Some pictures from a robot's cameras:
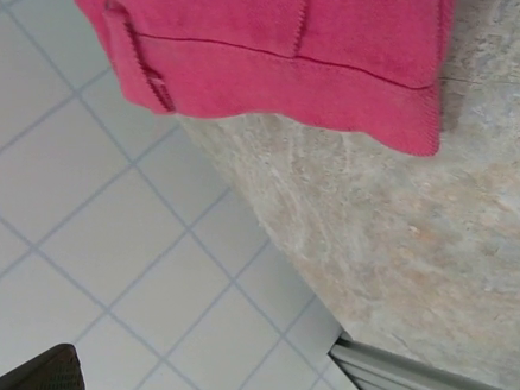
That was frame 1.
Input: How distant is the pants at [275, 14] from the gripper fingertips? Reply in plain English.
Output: From the fingertips, the distance to the pants at [275, 14] comes to 109 millimeters.
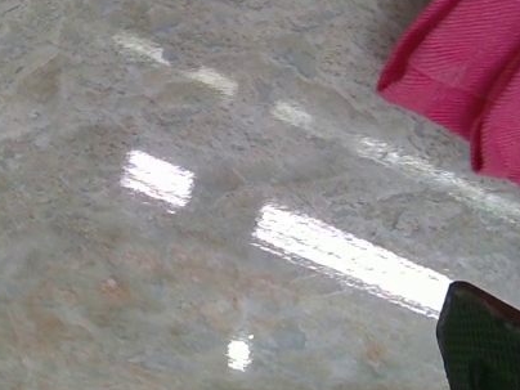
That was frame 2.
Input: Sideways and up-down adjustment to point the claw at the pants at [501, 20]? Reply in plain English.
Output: For the TCP to aim directly at the pants at [501, 20], the required in-plane correction is 89 millimeters right and 38 millimeters up.
